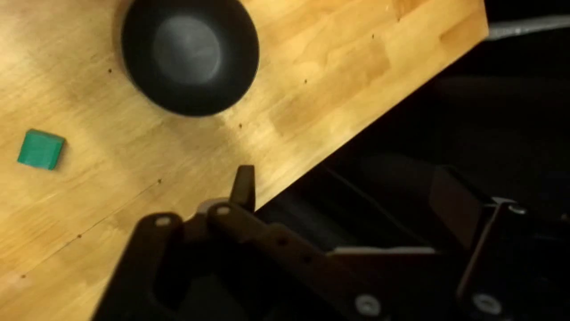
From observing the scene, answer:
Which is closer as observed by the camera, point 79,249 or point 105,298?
point 105,298

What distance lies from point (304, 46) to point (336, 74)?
7.7 centimetres

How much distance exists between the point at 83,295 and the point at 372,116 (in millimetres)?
558

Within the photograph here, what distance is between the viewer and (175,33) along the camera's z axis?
431 millimetres

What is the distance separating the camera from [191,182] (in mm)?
506

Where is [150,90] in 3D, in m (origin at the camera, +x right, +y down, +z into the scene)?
(-0.172, -0.090, 0.412)

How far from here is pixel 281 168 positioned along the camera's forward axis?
565mm

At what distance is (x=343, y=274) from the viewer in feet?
0.246

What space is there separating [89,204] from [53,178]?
2.20 inches

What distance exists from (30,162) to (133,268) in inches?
16.38

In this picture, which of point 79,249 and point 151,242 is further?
point 79,249

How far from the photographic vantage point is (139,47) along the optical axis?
40.9 cm

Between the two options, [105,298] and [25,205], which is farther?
[25,205]

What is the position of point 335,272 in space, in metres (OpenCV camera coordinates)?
(0.011, 0.026, 0.076)

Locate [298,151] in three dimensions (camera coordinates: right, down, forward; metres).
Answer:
(0.020, -0.018, 0.570)

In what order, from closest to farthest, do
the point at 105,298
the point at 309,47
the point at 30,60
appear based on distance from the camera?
the point at 105,298 < the point at 30,60 < the point at 309,47

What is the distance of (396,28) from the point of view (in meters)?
0.595

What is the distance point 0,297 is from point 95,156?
0.225m

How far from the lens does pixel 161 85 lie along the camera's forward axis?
1.405ft

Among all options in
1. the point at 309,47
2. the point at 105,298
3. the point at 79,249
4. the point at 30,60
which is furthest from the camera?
the point at 309,47

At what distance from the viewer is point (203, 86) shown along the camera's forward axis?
45.7 centimetres

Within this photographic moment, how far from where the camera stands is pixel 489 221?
0.105m

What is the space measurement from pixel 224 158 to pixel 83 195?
19.8cm
